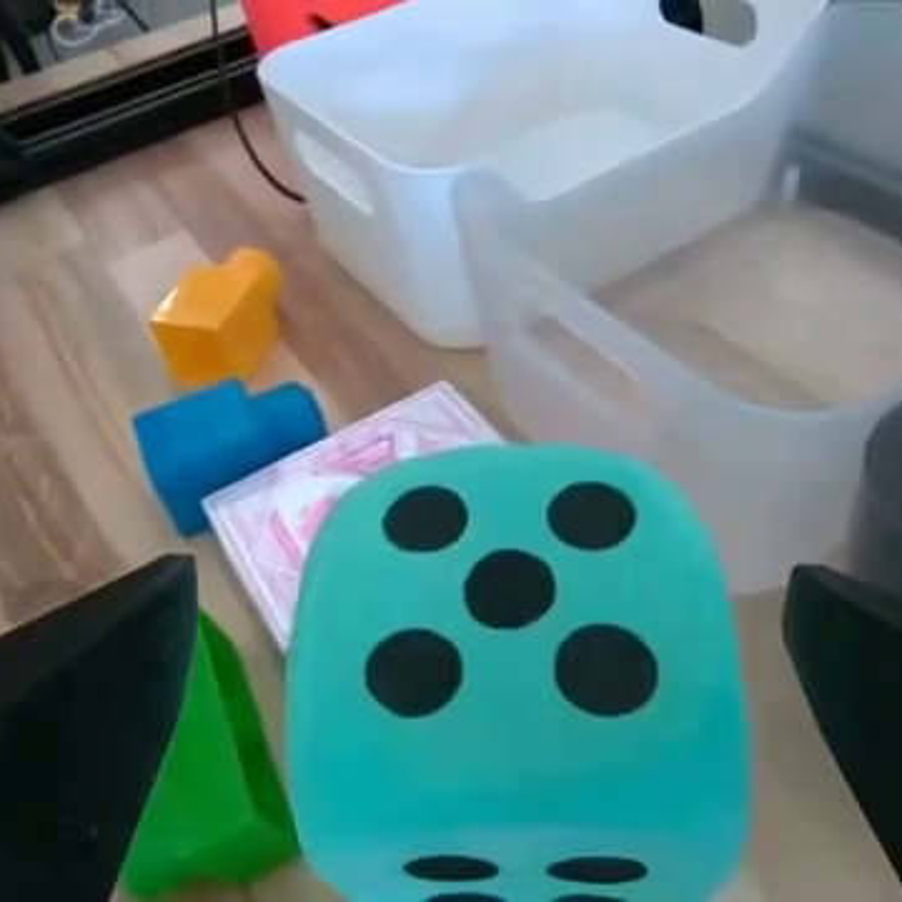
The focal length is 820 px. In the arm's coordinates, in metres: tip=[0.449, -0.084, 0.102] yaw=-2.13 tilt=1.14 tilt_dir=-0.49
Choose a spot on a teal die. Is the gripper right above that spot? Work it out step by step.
Teal die: pixel (514, 717)
Going straight down, the gripper lands at: (516, 709)
Offset right in the image: about 0.000 m
Offset up in the image: about -0.001 m
Image right, in the arm's axes = (cos(yaw), sin(yaw)) = (cos(-2.13), sin(-2.13)) = (-0.531, -0.848)
Image up, in the arm's axes = (-sin(yaw), cos(yaw)) = (0.848, -0.531)
Move = offset right * image right + offset up * image up = 0.000 * (-0.531, -0.848) + (-0.001) * (0.848, -0.531) = (-0.001, 0.001) m
New position = tip + move = (0.449, -0.084) + (-0.001, 0.001) = (0.448, -0.083) m
Length of the move = sqrt((-0.001)^2 + 0.001^2) = 0.001 m
Lined up (within 0.02 m)? 0.001 < 0.02, so yes
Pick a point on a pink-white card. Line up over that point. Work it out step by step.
Pink-white card: pixel (271, 509)
Going straight down, the gripper lands at: (516, 709)
Offset right in the image: about -0.071 m
Offset up in the image: about 0.101 m
Image right, in the arm's axes = (cos(yaw), sin(yaw)) = (cos(-2.13), sin(-2.13)) = (-0.531, -0.848)
Image up, in the arm's axes = (-sin(yaw), cos(yaw)) = (0.848, -0.531)
Move = offset right * image right + offset up * image up = -0.071 * (-0.531, -0.848) + 0.101 * (0.848, -0.531) = (0.123, 0.007) m
New position = tip + move = (0.449, -0.084) + (0.123, 0.007) = (0.572, -0.077) m
Length of the move = sqrt(0.123^2 + 0.007^2) = 0.123 m
Already lined up (within 0.02 m)? 0.123 >= 0.02, so no
